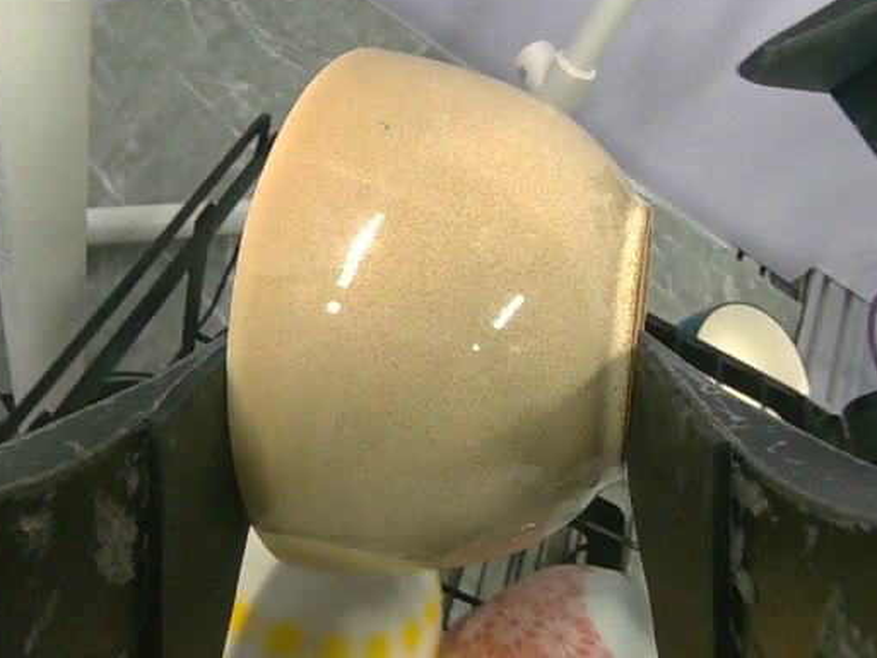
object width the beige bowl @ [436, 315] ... 6.7 centimetres.
